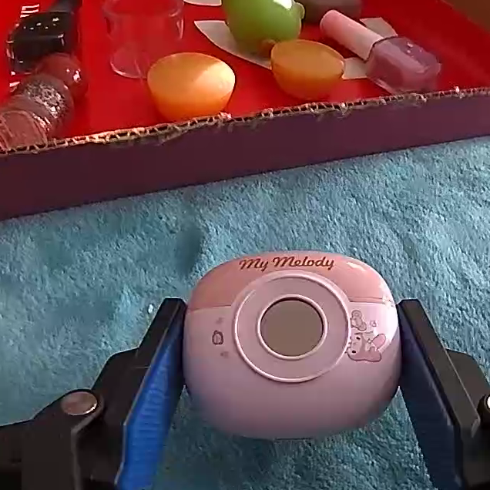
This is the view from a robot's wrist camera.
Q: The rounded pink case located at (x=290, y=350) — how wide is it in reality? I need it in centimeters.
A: 4.8 centimeters
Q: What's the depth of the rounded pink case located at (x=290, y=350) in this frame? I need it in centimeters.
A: 9.7 centimeters
